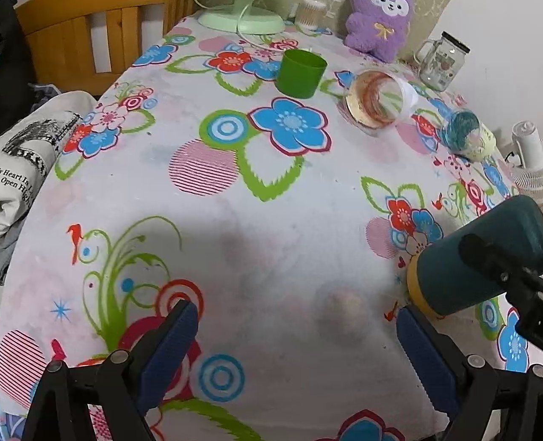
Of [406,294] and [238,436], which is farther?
[406,294]

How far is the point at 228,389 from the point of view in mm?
123

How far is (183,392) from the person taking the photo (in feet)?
0.384

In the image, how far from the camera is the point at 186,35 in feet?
1.116

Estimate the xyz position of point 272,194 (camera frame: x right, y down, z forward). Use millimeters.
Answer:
(1, -20, 200)

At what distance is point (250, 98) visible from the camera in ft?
0.864

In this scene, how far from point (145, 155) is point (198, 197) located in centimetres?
6.5

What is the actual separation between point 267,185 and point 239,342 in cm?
11.9

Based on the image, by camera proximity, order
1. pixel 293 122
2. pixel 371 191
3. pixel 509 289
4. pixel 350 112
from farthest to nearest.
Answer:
pixel 350 112
pixel 293 122
pixel 371 191
pixel 509 289

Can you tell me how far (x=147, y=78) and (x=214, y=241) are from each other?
0.767ft

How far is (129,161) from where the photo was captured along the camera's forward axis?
190 millimetres

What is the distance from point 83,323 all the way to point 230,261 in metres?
0.109

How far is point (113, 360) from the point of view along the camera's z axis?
0.067 m

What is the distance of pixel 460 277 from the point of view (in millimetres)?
129

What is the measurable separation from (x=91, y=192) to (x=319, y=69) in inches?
10.01

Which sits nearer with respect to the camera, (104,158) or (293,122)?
(104,158)

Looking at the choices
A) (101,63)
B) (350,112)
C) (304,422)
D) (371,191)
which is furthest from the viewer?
(101,63)

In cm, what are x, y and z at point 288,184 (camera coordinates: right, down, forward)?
(1.4, -2.9, 20.9)

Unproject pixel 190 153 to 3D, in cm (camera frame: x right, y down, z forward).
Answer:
(-6.8, -5.5, 20.5)

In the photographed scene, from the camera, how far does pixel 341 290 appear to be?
0.555 ft

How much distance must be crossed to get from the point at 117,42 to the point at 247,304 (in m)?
0.714

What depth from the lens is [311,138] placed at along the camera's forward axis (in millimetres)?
245

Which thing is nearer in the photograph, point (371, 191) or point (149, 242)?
point (149, 242)
